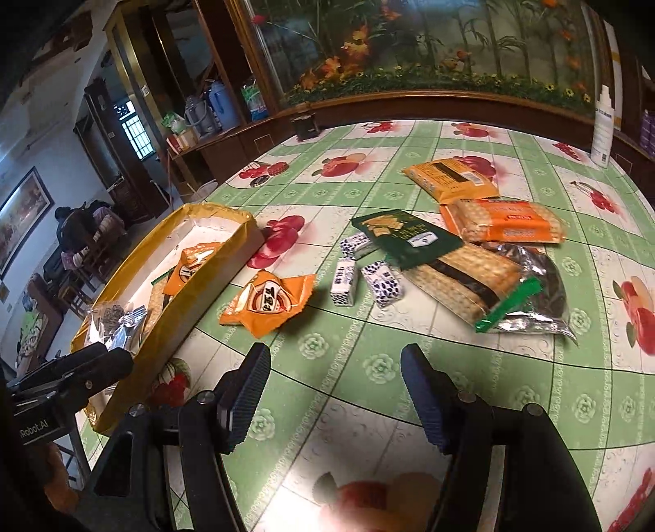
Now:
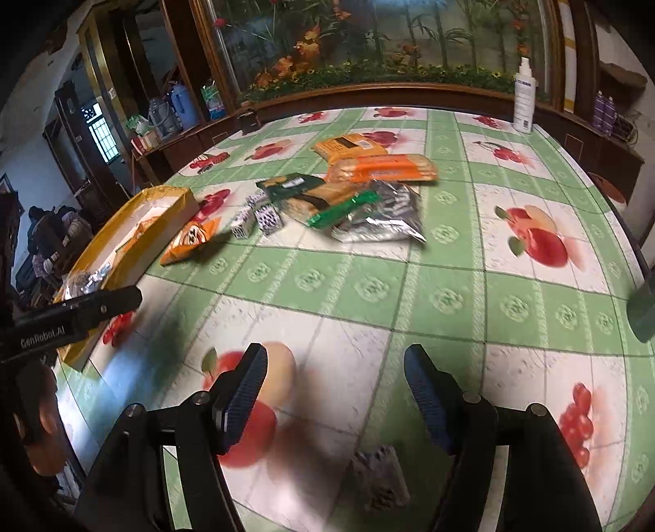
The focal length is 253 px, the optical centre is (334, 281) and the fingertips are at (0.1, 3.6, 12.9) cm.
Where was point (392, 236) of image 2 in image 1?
[545, 331]
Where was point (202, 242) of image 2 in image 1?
[286, 309]
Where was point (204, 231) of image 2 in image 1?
[288, 293]
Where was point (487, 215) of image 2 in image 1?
[608, 294]
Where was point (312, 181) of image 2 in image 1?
[444, 239]
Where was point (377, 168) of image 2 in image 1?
[512, 226]
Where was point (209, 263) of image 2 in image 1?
[299, 339]
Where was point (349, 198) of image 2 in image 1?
[513, 284]
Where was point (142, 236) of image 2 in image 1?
[191, 279]
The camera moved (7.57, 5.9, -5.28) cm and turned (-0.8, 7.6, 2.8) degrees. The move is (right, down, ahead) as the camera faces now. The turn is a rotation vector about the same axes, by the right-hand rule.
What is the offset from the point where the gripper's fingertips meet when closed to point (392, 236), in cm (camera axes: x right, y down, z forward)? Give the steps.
In image 1: (545, 331)
Lens distortion: too large to triangulate
Depth ≈ 18.9 cm
Right of the camera ≈ 4.5 cm
Down from the camera ≈ -3.5 cm
From the fingertips = (right, down, depth) − fingertips = (4.5, -3.5, 18.9) − (0.1, 3.6, 12.9) = (4.4, -7.1, 6.0) cm
Between the fingers? no
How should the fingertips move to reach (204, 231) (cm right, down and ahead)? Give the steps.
In image 1: (288, 293)
Lens distortion: too large to triangulate
Depth ≈ 22.6 cm
Right of the camera ≈ -13.1 cm
Down from the camera ≈ -5.0 cm
From the fingertips = (right, down, depth) − fingertips = (-13.1, -5.0, 22.6) − (0.1, 3.6, 12.9) = (-13.2, -8.6, 9.7) cm
Between the fingers? no
